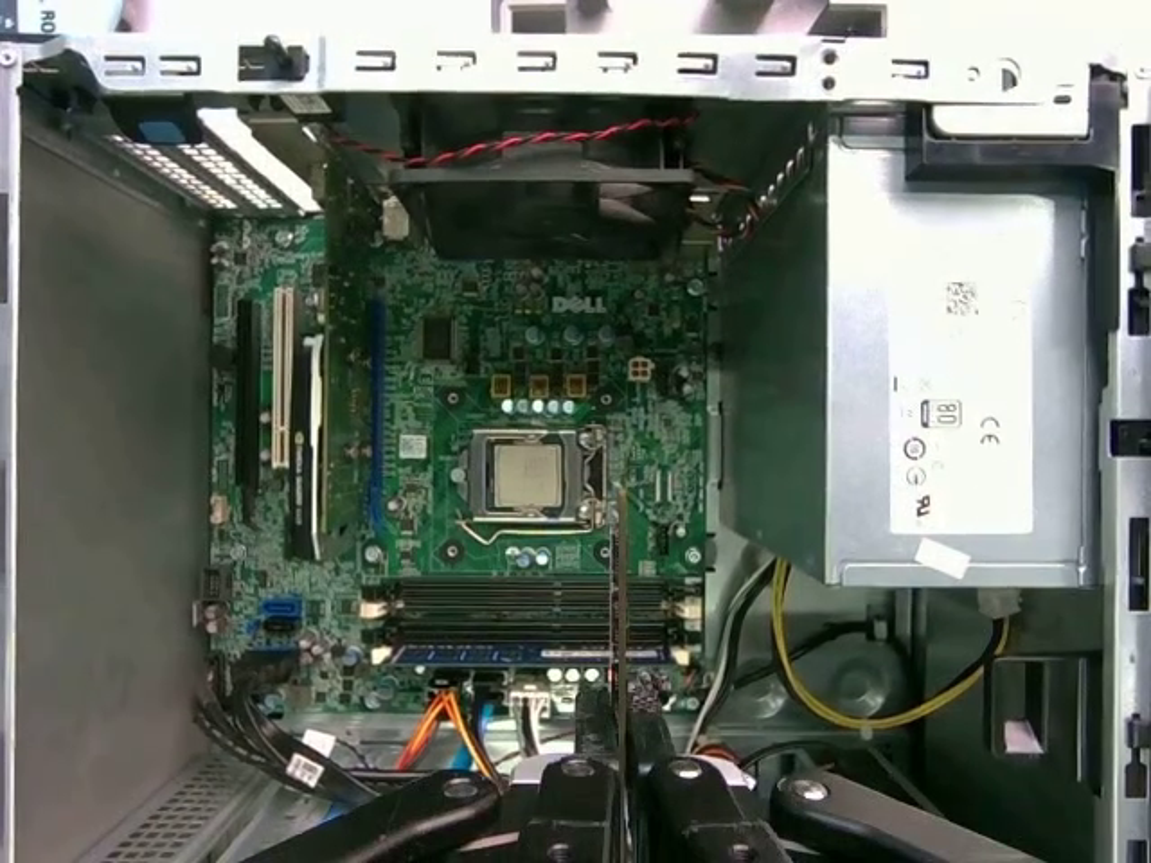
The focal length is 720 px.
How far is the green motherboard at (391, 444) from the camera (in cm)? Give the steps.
Real size ≈ 24.1 cm
Opposite edges: (212, 439), (705, 455)
Size in pixels = √((705 − 212)² + (455 − 439)²) = 493 px
Distance from the camera = focal length × real size ÷ size in pixels = 720 × 24.1 ÷ 493 = 35.2 cm
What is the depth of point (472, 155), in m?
0.206
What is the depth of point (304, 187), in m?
0.312
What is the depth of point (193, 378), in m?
0.337
